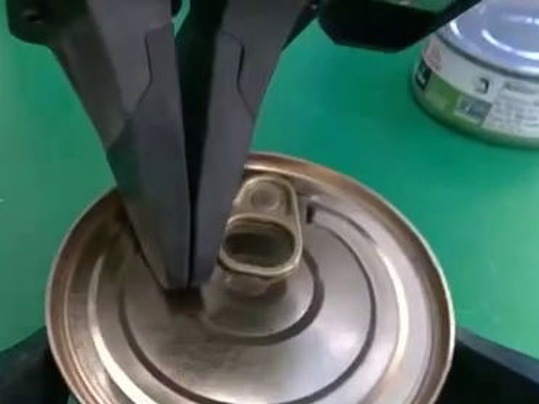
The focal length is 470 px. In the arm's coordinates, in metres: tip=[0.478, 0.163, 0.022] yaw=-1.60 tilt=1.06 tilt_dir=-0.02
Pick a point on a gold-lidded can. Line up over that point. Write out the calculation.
Gold-lidded can: pixel (250, 334)
Going straight down, the gripper lands at: (246, 343)
Gap right in the picture ≈ -0.001 m
Gap up in the picture ≈ -0.007 m
Picture right, in the arm's axes = (cos(yaw), sin(yaw)) = (cos(-1.60), sin(-1.60)) = (-0.029, -1.000)
Picture up, in the arm's axes = (-sin(yaw), cos(yaw)) = (1.000, -0.029)
Move = gap right × picture right + gap up × picture up = -0.001 × (-0.029, -1.000) + (-0.007) × (1.000, -0.029) = (-0.007, 0.001) m
New position = tip + move = (0.478, 0.163) + (-0.007, 0.001) = (0.471, 0.164) m
Length of the move = √((-0.007)² + 0.001²) = 0.007 m
Lined up already (within 0.02 m)? 0.007 < 0.02, so yes
